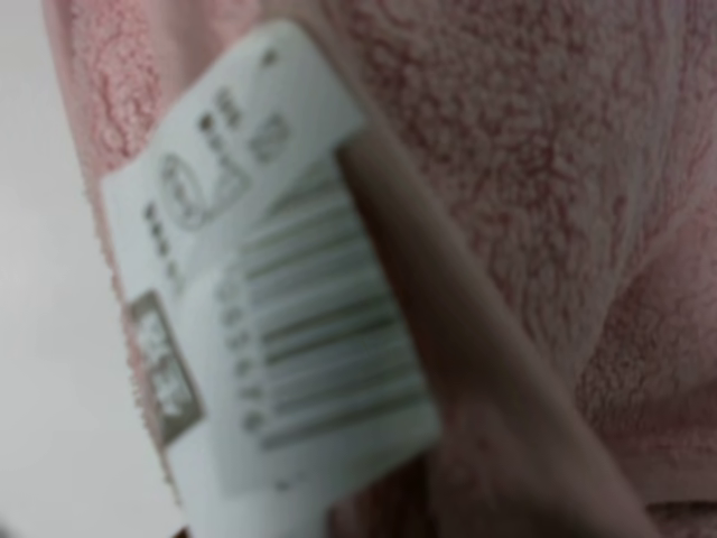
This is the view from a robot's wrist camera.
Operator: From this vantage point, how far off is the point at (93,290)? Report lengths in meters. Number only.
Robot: 0.225
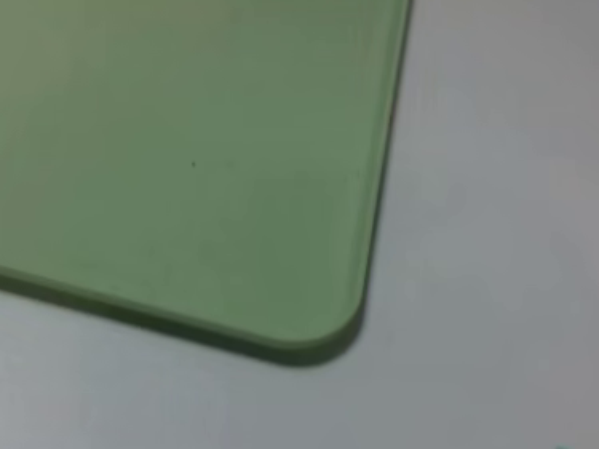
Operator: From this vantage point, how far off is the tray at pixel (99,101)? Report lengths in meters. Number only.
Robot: 0.437
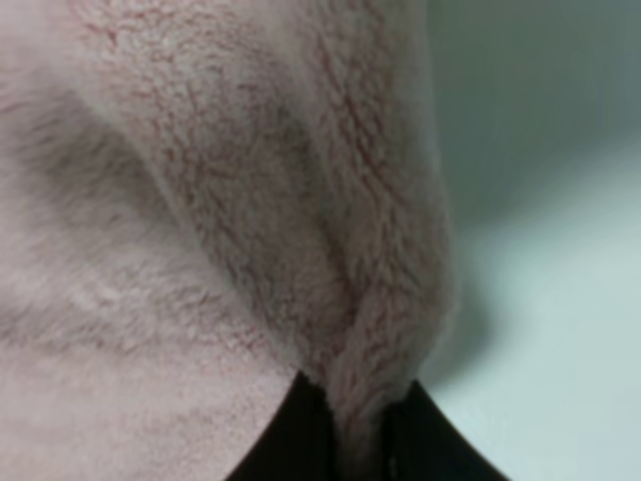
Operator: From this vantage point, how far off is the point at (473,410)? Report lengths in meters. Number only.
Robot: 0.134
